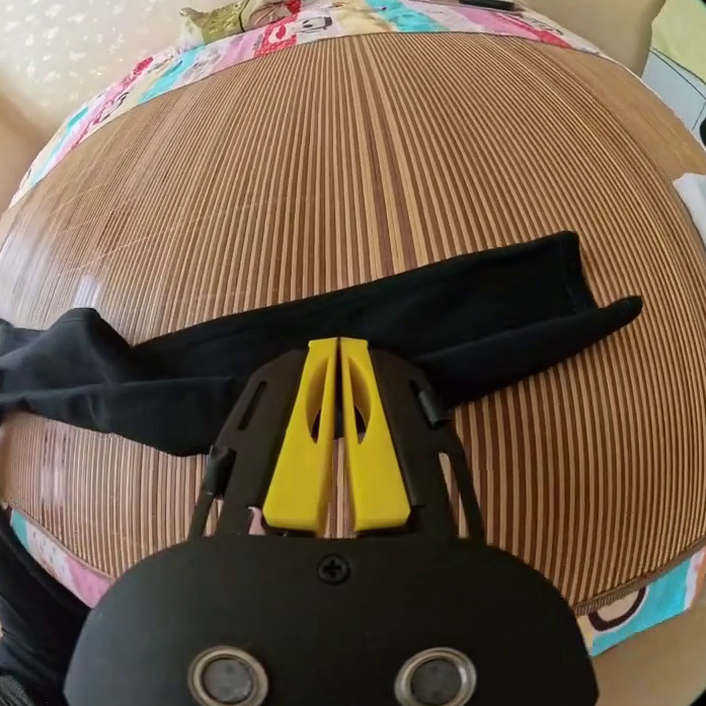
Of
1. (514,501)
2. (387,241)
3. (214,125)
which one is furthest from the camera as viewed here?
(214,125)

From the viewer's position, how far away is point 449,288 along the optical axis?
0.15 metres

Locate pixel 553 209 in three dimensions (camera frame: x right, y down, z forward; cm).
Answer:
(15.3, -10.7, 16.8)

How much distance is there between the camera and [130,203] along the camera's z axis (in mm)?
243

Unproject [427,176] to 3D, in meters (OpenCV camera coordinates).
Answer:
(0.059, -0.133, 0.189)

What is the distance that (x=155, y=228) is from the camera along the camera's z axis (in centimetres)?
21.7

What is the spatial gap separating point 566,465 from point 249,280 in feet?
0.74

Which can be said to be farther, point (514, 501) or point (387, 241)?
point (387, 241)

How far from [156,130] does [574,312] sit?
577mm

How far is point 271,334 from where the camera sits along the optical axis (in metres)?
0.16

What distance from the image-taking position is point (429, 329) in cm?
15.0

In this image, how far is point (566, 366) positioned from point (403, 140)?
0.710ft

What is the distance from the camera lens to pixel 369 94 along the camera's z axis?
0.24 m

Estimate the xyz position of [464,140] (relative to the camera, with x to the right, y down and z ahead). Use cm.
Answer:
(10.0, -18.4, 19.8)

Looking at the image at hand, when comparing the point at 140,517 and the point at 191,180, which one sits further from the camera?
the point at 191,180

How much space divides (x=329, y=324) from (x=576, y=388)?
0.489 ft

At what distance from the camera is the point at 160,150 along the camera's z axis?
27.0 centimetres

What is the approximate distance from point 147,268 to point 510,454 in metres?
0.30

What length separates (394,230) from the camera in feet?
0.59

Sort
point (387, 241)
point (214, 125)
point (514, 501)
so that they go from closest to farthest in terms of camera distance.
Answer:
point (514, 501) < point (387, 241) < point (214, 125)

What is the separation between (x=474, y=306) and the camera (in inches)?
5.93
